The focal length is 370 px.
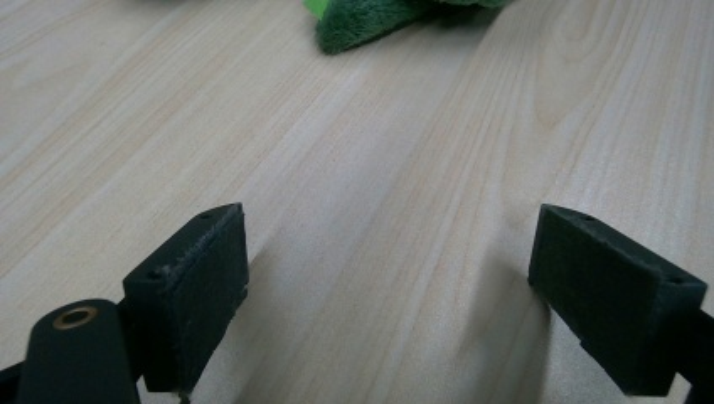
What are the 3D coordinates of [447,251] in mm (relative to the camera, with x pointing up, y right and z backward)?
(-15, 26, -108)

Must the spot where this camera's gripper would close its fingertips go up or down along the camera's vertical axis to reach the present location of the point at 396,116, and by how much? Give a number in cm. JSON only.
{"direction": "up", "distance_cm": 3.8}

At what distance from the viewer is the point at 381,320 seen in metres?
0.099

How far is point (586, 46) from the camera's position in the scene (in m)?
0.148

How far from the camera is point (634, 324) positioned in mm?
60

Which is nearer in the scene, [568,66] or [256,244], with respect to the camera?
[256,244]

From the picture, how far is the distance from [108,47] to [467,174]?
0.494ft

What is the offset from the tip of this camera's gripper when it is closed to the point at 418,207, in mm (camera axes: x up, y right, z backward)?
(6, 10, -1)

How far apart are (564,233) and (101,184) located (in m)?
0.134

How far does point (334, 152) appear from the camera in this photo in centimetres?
12.4

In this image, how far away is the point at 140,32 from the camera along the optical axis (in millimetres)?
152

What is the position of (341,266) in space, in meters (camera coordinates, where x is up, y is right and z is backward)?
(-0.019, -0.005, -0.106)

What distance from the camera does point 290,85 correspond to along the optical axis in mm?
138

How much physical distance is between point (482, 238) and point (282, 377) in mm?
68

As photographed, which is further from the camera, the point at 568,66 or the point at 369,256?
the point at 568,66

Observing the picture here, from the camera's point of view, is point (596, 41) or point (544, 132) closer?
point (544, 132)

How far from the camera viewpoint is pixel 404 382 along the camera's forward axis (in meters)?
0.092

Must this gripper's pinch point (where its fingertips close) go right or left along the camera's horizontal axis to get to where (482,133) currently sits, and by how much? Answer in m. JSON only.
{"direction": "right", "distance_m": 0.034}

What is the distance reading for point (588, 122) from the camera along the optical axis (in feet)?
0.427

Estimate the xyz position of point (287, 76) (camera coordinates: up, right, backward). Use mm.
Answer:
(48, -27, -140)

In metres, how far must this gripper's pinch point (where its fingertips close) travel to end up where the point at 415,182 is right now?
0.017

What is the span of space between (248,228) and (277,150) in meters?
0.029

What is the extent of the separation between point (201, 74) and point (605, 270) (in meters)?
0.143

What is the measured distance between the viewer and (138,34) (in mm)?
152

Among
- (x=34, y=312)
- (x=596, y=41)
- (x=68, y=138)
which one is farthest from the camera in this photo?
(x=596, y=41)

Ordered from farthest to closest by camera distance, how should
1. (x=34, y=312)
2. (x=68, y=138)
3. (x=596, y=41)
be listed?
(x=596, y=41), (x=68, y=138), (x=34, y=312)

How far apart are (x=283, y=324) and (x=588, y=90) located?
13.7cm
